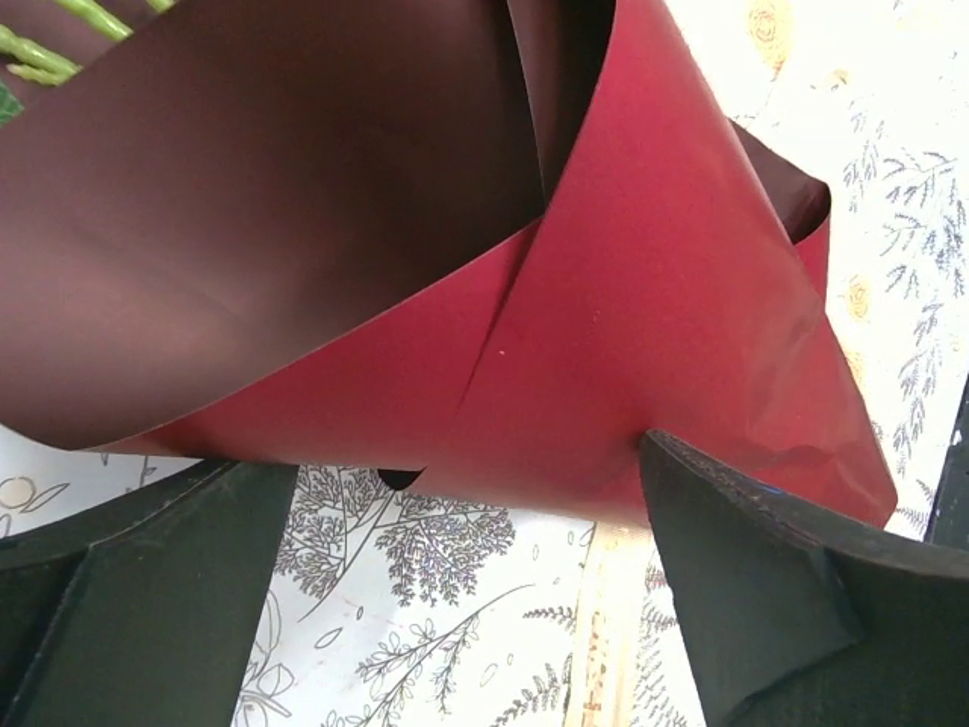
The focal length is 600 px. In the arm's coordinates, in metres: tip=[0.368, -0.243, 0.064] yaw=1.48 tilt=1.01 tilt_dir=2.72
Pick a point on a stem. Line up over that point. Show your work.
Stem: pixel (32, 53)
Spot straight below the gripper: (467, 440)
Offset right in the picture ~ -0.100 m
Offset up in the picture ~ 0.094 m
Picture right, in the arm's axes = (cos(yaw), sin(yaw)) = (cos(1.48), sin(1.48)) = (0.091, 0.996)
Picture up, in the arm's axes = (-sin(yaw), cos(yaw)) = (-0.996, 0.091)
Move = offset right * picture right + offset up * picture up = -0.100 * (0.091, 0.996) + 0.094 * (-0.996, 0.091) = (-0.103, -0.091) m
Goal = tip + move = (0.368, -0.243) + (-0.103, -0.091) = (0.265, -0.334) m
Distance to move = sqrt((-0.103)**2 + (-0.091)**2) = 0.137 m
Lined up before the move (within 0.02 m)? 0.137 >= 0.02, so no
